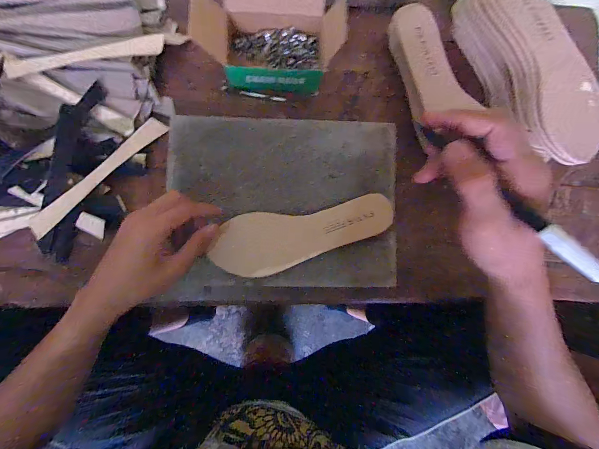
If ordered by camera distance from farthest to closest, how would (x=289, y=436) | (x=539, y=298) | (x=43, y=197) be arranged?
(x=289, y=436)
(x=43, y=197)
(x=539, y=298)

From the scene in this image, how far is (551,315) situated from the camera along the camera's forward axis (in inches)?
8.65

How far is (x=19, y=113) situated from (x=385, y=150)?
44.8cm

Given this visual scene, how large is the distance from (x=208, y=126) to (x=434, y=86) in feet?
0.958

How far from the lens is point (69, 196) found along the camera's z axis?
299 mm

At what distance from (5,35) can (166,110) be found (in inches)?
7.57

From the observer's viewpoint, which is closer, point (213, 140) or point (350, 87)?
point (213, 140)

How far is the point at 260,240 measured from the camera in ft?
1.096

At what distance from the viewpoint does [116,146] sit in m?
0.314

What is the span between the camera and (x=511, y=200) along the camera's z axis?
0.166 meters

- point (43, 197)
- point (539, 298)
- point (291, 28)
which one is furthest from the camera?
point (291, 28)

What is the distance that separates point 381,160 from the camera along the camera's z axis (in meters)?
0.347

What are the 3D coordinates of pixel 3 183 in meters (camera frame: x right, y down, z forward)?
(-0.321, -0.044, 0.285)

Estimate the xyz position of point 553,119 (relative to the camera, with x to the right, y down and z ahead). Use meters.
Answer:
(0.295, -0.122, 0.305)

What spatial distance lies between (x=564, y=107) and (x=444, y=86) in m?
0.133

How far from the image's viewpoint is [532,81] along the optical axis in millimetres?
308

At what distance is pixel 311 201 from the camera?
344 millimetres

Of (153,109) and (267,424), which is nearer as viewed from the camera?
(153,109)

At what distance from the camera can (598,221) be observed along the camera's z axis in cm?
38.4

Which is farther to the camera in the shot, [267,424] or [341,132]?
[267,424]

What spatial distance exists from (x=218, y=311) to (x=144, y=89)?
1.885 feet

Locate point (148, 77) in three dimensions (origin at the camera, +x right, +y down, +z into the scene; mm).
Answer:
(-187, -182, 324)

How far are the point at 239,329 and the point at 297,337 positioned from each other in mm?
166
